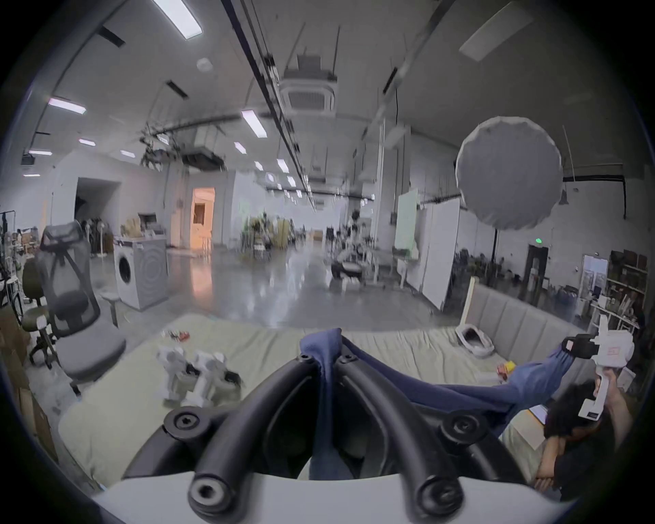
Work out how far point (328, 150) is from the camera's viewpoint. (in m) 7.347 m
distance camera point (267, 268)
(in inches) 189.0 in
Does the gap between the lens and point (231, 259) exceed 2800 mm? yes
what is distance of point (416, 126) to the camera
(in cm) 516.7 cm
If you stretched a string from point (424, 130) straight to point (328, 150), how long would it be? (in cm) 399.5 cm
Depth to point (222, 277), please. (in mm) 3583 mm
